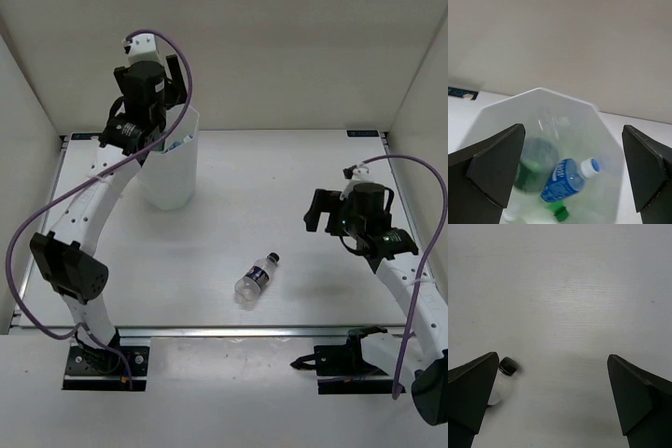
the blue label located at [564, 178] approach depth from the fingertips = 35mm
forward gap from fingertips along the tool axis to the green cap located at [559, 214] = 5mm
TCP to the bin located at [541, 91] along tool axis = 124mm
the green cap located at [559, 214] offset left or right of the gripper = Left 39mm
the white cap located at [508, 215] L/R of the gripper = Left
